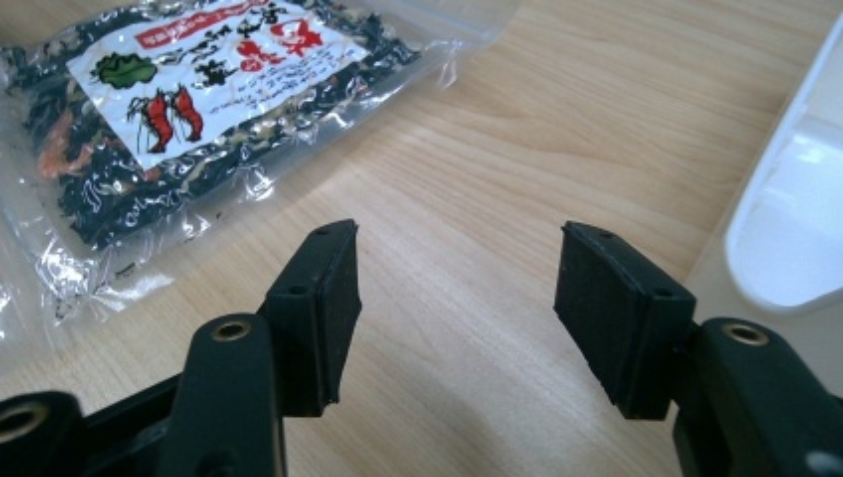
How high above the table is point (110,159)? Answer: 0.016 m
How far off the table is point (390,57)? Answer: 0.015 m
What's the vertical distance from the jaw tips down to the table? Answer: 0.049 m
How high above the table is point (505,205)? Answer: 0.000 m
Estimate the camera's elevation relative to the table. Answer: 0.144 m
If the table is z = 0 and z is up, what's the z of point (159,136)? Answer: 0.016 m
